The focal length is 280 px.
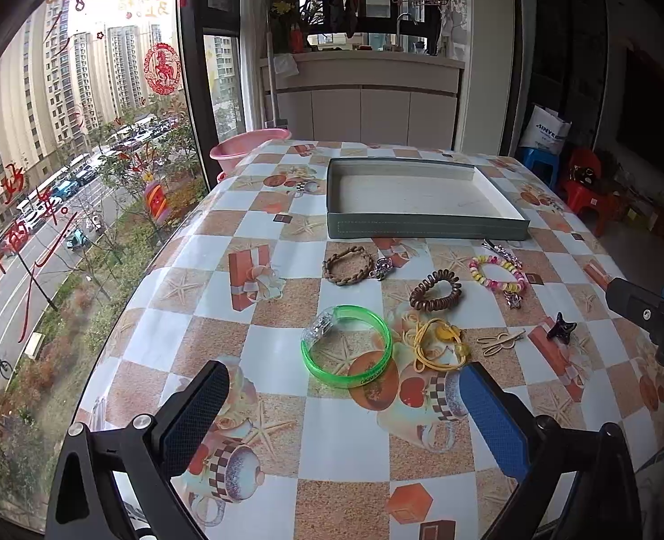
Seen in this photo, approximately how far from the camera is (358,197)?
1.389ft

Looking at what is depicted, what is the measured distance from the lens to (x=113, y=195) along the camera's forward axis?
68.4 centimetres

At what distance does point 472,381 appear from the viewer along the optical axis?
9.0cm

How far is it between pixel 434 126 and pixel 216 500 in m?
1.807

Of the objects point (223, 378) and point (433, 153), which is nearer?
point (223, 378)

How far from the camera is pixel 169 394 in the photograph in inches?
7.33

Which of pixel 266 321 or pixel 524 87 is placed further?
pixel 524 87

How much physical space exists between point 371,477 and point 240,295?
210mm

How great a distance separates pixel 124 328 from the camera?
233mm

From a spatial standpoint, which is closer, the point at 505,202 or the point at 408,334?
the point at 408,334

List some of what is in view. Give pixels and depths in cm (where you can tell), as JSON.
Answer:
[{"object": "pink-yellow bead bracelet", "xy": [498, 274]}, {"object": "pink basin", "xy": [250, 143], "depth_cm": 127.8}, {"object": "grey-green tray", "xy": [426, 231], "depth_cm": 33.6}, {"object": "brown braided bracelet", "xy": [347, 265]}, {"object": "gold hairpin", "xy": [500, 341], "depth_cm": 21.7}, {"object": "brown spiral hair tie", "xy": [435, 289]}]

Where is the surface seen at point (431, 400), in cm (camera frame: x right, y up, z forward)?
(7.7, -10.1, 18.7)

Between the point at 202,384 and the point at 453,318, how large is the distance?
0.231 metres

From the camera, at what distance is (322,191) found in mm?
453

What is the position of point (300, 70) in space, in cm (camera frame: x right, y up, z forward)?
(-19.0, 114.3, 127.4)

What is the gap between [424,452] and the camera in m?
0.157

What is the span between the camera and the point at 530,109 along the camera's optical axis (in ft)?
3.908

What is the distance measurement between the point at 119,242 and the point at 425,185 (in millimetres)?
960
